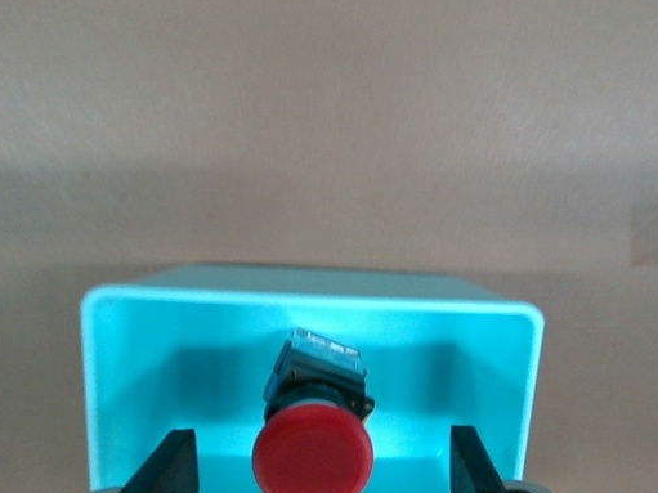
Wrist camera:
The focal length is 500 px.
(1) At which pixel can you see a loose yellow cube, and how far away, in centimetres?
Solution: There isn't a loose yellow cube in this view.
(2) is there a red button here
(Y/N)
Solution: Y.
